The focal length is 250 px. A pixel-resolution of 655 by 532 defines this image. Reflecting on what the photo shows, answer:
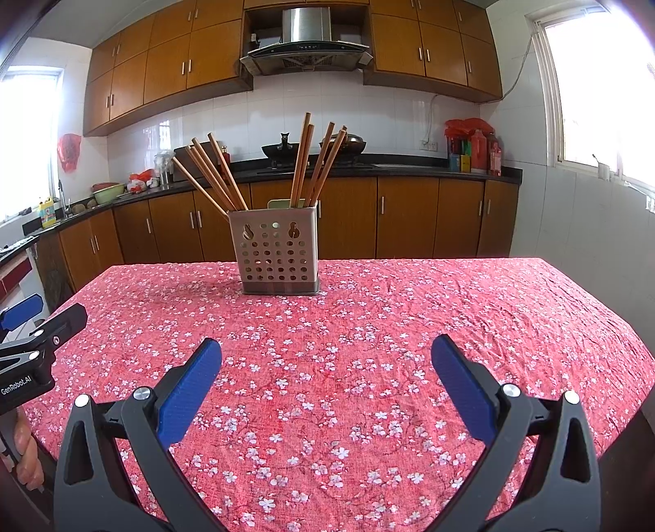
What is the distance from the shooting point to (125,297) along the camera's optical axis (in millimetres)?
390

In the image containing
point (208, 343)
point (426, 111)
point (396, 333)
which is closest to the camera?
point (208, 343)

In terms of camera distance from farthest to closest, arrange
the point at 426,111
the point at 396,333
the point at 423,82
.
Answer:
1. the point at 426,111
2. the point at 423,82
3. the point at 396,333

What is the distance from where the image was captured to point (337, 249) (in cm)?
160.1

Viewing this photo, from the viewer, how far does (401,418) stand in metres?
0.196

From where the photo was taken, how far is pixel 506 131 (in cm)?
145.0

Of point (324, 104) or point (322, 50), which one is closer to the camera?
point (322, 50)

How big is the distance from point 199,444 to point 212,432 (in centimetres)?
1.8

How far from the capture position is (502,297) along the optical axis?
373 mm

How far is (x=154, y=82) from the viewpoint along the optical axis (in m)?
1.174

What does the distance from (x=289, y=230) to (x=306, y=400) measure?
0.234 m

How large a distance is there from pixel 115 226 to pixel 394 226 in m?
2.037

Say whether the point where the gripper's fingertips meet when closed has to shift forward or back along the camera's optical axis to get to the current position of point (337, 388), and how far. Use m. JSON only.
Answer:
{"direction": "forward", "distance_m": 0.105}

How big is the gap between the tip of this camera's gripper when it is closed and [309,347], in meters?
0.177

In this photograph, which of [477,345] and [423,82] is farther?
[423,82]

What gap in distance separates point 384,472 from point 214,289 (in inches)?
15.59

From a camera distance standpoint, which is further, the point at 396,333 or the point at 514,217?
the point at 514,217

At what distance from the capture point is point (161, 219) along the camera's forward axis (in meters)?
1.423

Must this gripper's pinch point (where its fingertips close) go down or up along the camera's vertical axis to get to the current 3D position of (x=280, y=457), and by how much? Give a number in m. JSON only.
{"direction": "down", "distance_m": 0.122}

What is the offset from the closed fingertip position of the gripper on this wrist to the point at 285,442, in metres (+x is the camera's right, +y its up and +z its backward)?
(-0.036, -0.115, -0.047)

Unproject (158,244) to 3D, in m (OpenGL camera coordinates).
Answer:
(-1.188, 0.154, -1.494)

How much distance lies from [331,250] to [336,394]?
139.3 centimetres

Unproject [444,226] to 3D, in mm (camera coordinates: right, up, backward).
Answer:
(796, 267, -1567)

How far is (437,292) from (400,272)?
92 mm

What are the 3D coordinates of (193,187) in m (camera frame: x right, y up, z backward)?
(-0.828, 0.487, -1.352)

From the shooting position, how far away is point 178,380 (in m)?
0.074

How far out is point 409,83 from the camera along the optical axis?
1507mm
